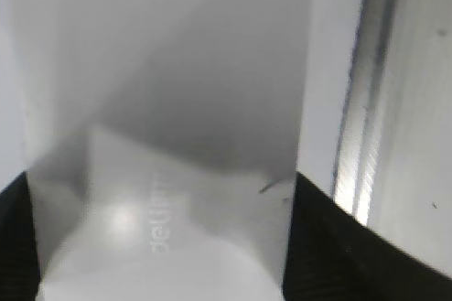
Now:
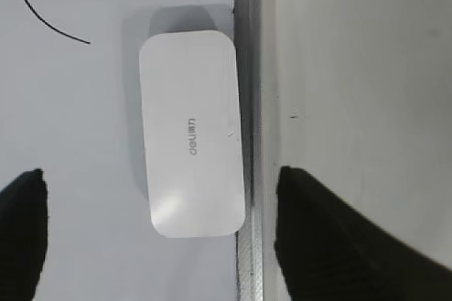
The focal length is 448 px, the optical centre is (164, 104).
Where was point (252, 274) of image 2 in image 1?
hidden
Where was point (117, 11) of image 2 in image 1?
out of view
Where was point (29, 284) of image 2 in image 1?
on the gripper
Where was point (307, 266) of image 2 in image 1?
on the gripper
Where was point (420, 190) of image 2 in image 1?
out of view
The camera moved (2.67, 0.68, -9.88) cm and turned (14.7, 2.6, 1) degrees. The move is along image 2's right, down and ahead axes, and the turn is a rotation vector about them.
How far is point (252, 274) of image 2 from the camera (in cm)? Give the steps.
In image 1: hidden, so can't triangulate
Estimated depth ~ 30.9 cm
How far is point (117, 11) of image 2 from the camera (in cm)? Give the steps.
In image 1: out of view, so can't triangulate
Estimated depth ~ 29.7 cm
